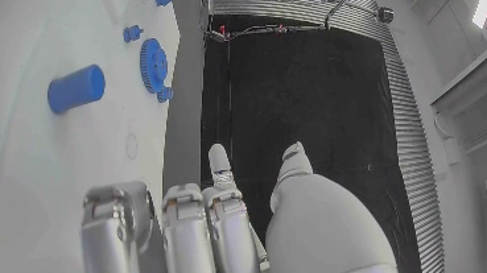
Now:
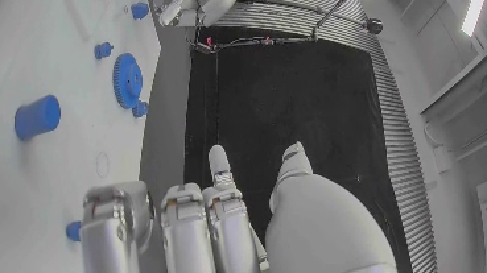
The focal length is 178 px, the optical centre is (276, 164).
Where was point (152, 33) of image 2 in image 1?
[173, 20]
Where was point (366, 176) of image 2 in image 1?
[376, 165]
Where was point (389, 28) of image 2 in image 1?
[400, 17]
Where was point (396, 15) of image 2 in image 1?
[407, 4]
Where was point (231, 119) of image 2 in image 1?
[244, 107]
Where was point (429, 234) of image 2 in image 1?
[437, 225]
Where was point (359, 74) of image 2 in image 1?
[370, 63]
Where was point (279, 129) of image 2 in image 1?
[291, 117]
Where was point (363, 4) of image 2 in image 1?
out of view
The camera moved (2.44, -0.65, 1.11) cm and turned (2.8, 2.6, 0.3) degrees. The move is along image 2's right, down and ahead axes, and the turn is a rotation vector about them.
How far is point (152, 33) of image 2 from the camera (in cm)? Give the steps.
In image 1: (173, 20)
Lens distortion: too large to triangulate
Estimated depth ≈ 25.0 cm
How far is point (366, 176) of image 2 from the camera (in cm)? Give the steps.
In image 1: (376, 165)
Lens distortion: too large to triangulate
Estimated depth ≈ 108.6 cm
